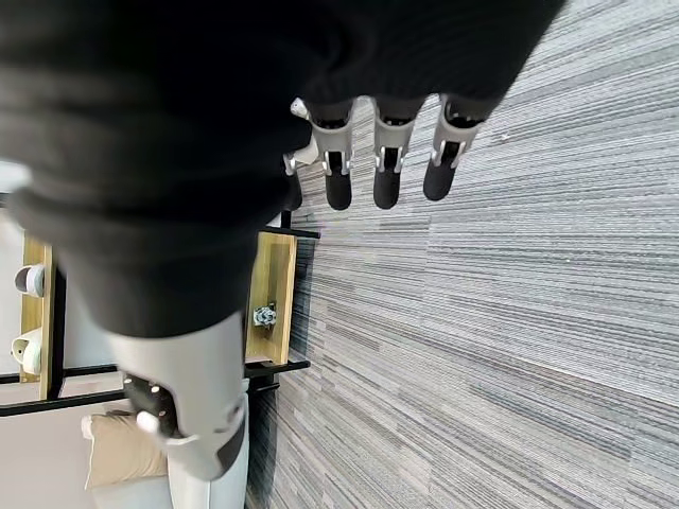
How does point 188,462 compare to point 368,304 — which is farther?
point 368,304

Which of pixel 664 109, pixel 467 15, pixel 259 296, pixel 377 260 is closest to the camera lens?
pixel 467 15

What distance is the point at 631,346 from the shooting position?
1.589 feet

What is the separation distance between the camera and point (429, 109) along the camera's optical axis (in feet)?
2.728

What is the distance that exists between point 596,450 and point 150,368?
0.697 metres

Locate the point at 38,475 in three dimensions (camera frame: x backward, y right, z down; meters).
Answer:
(-1.498, -1.339, 0.953)

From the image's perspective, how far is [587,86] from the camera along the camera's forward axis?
1.785ft

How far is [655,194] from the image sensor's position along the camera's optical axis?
46.9cm

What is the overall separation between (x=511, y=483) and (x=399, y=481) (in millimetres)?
323

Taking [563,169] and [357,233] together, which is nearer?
[563,169]

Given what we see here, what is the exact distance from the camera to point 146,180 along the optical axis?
0.040m

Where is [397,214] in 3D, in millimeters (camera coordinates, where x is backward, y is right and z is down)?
(-909, 199, -157)

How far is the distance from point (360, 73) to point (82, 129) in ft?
0.154

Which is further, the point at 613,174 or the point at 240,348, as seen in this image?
the point at 613,174

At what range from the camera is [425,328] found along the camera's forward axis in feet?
2.658

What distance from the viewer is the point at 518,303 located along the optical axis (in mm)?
629

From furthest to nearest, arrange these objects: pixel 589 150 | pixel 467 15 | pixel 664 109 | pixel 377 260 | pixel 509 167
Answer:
pixel 377 260 → pixel 509 167 → pixel 589 150 → pixel 664 109 → pixel 467 15

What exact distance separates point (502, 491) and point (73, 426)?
1824 mm

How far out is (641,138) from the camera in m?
0.483

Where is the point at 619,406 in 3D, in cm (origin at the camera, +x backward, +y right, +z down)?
(-49.2, 44.3, 20.4)

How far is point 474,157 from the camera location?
28.28 inches

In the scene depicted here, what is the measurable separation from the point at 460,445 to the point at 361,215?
0.669 metres

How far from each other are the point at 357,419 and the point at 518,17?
1.077 meters
